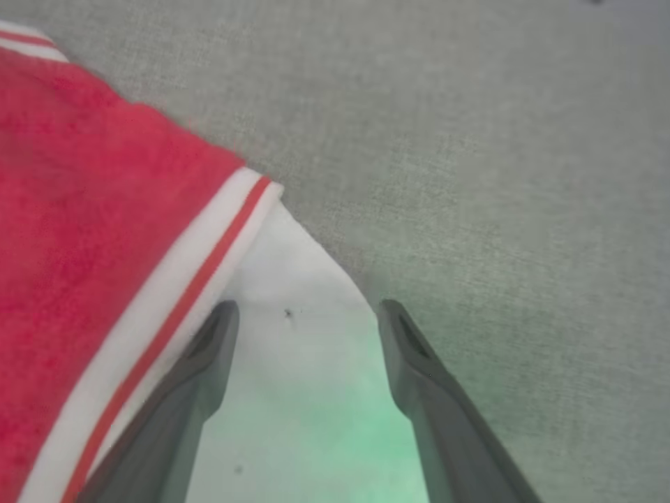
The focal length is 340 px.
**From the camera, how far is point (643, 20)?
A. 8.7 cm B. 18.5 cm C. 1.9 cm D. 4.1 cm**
B.

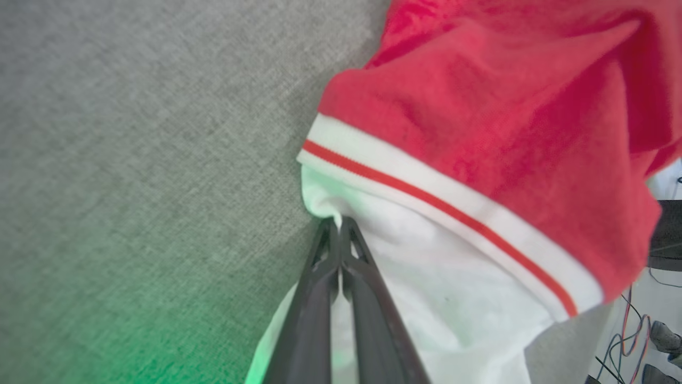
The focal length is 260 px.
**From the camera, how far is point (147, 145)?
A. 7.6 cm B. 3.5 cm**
A.

